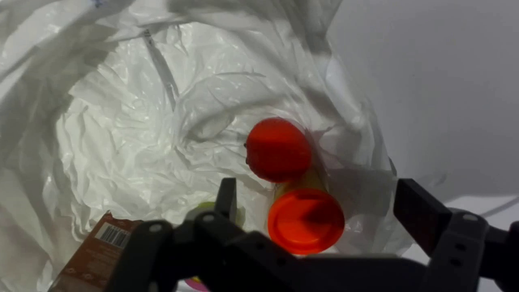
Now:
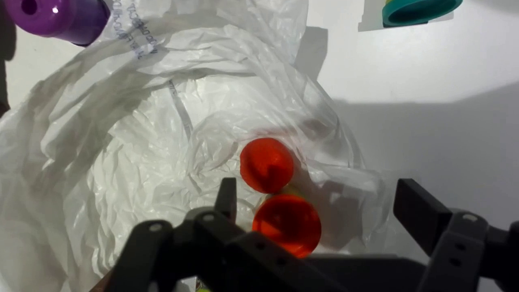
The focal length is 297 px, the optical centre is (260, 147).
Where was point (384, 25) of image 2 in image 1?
out of view
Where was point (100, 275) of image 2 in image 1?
[80, 241]
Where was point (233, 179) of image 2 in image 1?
on the gripper
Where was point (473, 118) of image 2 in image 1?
[503, 16]
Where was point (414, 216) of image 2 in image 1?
on the gripper
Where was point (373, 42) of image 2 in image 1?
out of view
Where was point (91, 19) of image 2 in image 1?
out of view
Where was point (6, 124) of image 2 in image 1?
out of view
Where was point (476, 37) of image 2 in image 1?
out of view
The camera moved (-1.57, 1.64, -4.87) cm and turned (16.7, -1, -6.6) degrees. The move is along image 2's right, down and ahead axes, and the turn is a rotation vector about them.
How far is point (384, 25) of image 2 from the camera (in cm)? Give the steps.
Match in image 1: out of view, so can't triangulate
Depth by eye ≈ 23.9 cm
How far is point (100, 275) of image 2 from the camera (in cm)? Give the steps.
Match in image 1: (80, 241)
Lens distortion: small
With the camera's turn undone = (80, 241) rotated by (-16.7, 1, 6.6) degrees = (47, 322)
Shift in x = 47 − 100 = -53 px
Pixels from centre = 47 − 260 = -213 px
Depth = (focal length × move right − pixels from centre × move ahead) / shift = (297 × (-1.57) − (-213) × (-4.87)) / (-53) = (-466.29 − 1037.31) / (-53) = -1503.6 / (-53) = 28.4 cm
